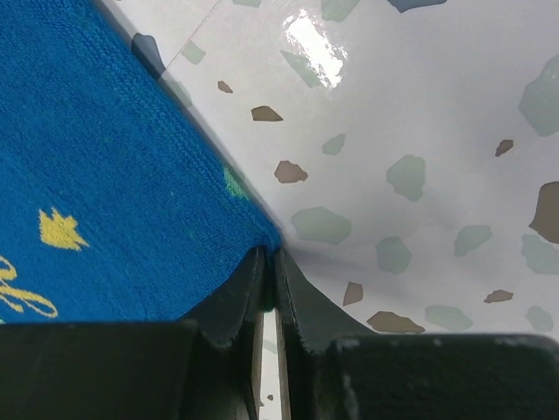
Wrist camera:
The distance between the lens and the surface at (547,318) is 13 cm.
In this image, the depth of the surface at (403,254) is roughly 13 cm.
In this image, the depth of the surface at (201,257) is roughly 16 cm.
